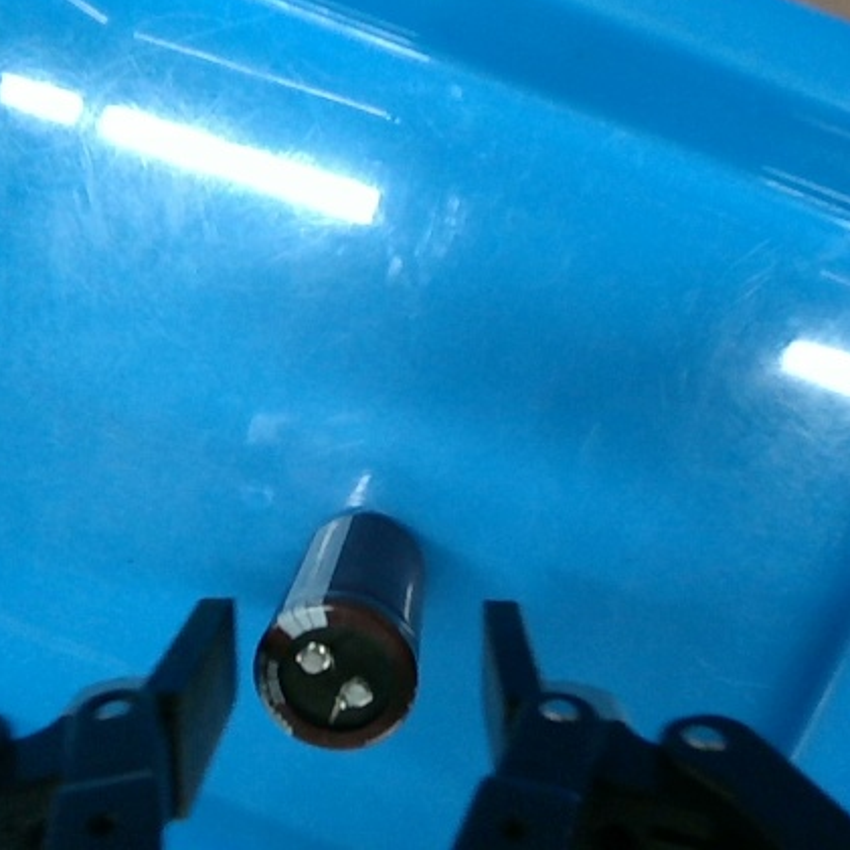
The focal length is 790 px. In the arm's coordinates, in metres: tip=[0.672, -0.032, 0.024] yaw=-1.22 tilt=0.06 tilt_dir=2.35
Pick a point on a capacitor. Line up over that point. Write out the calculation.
Capacitor: at (341, 630)
Where the gripper would land: (355, 669)
Offset right in the image: about 0.001 m
Offset up in the image: about 0.021 m
Image right, in the arm's axes = (cos(yaw), sin(yaw)) = (cos(-1.22), sin(-1.22)) = (0.344, -0.939)
Image up, in the arm's axes = (-sin(yaw), cos(yaw)) = (0.939, 0.344)
Move = offset right * image right + offset up * image up = 0.001 * (0.344, -0.939) + 0.021 * (0.939, 0.344) = (0.020, 0.006) m
Target = tip + move = (0.672, -0.032) + (0.020, 0.006) = (0.692, -0.026) m
Distance to move = sqrt(0.020^2 + 0.006^2) = 0.021 m
Lined up already (within 0.02 m)? 0.021 >= 0.02, so no
